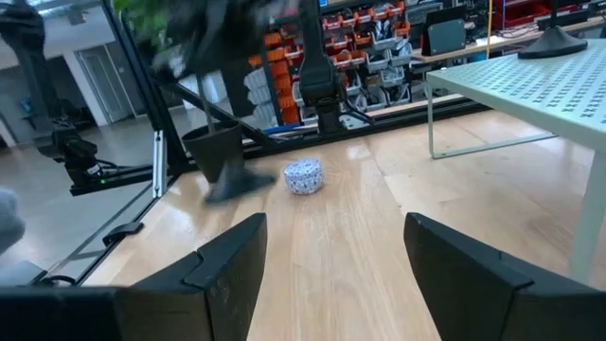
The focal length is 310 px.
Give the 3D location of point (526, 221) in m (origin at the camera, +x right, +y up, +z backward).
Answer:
(0.233, -0.051, -0.317)

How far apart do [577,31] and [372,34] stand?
1.345m

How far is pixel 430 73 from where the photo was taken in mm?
438

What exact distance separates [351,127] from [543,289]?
63.4 cm

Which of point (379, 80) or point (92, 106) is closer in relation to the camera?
point (379, 80)

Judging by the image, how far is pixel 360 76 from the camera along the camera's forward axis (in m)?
2.206

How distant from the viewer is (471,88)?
0.319 m

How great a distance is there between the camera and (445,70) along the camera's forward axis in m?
0.434

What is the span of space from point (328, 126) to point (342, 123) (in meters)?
0.036

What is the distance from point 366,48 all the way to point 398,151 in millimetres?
1802

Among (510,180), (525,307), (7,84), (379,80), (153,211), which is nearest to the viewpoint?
(525,307)

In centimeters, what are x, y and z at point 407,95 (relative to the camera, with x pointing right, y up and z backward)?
(75.2, 55.8, -221.7)

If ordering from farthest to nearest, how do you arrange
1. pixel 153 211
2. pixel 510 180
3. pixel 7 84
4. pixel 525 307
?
1. pixel 7 84
2. pixel 153 211
3. pixel 510 180
4. pixel 525 307

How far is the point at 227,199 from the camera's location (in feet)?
1.741

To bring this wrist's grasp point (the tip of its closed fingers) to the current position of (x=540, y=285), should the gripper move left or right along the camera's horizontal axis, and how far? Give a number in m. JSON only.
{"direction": "right", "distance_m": 0.035}

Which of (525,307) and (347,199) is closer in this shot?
(525,307)

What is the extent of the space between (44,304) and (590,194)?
261 mm

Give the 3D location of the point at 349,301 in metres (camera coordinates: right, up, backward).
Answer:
(0.041, -0.117, -0.276)

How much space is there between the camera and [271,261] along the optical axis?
349 millimetres

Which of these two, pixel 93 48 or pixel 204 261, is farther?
pixel 93 48

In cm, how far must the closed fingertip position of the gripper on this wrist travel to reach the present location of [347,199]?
33.6

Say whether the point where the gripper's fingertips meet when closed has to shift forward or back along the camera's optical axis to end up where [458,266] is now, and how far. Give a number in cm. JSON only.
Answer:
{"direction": "back", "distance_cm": 3.5}

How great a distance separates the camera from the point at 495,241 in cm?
30.2

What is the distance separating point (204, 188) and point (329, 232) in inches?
12.55

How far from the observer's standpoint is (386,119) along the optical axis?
26.80 inches

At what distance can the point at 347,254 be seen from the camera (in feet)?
1.091

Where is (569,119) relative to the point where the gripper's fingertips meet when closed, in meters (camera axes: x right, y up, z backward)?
(0.162, 0.053, -0.088)
